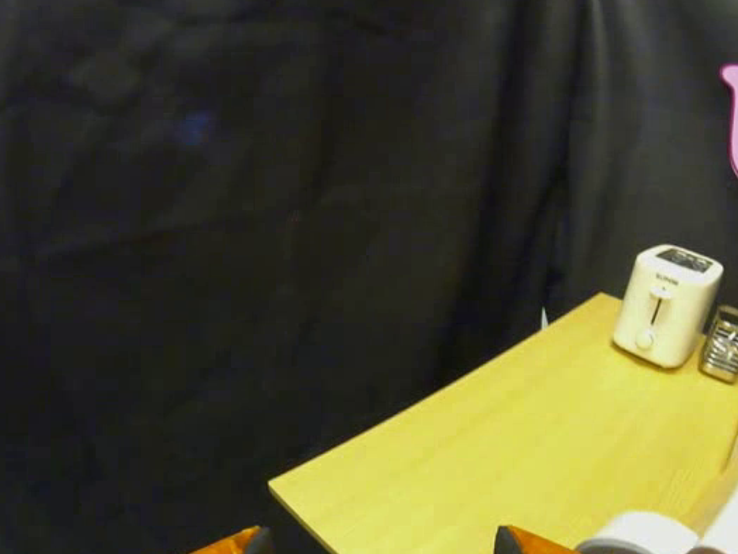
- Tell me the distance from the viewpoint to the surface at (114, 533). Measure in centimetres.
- 44.1 centimeters.
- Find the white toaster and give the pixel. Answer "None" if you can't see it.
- (666, 308)
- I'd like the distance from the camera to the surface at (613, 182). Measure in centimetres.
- 82.9 centimeters.
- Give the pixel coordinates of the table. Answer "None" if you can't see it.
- (503, 461)
